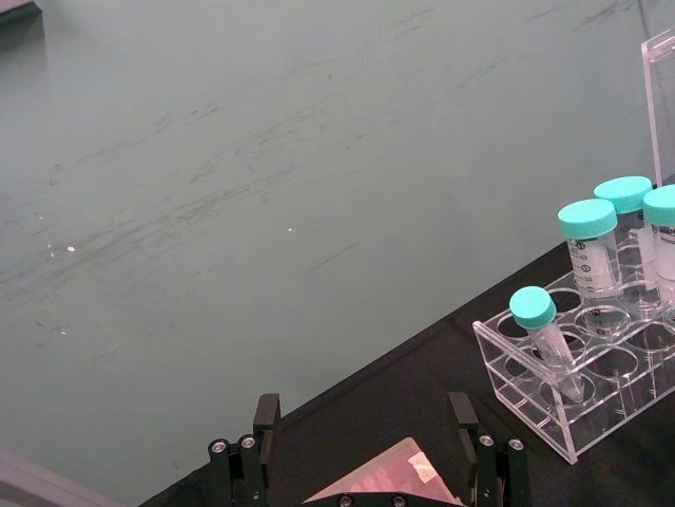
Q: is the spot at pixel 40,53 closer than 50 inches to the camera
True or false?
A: True.
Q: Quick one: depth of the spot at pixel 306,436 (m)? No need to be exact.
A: Somewhere near 0.45 meters.
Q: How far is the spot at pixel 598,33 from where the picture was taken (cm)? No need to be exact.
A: 87 centimeters.
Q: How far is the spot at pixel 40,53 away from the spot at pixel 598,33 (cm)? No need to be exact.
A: That's roughly 103 centimeters.
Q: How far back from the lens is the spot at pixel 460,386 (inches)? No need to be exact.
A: I'd say 18 inches.
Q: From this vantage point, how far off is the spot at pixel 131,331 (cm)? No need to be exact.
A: 69 centimeters or so.
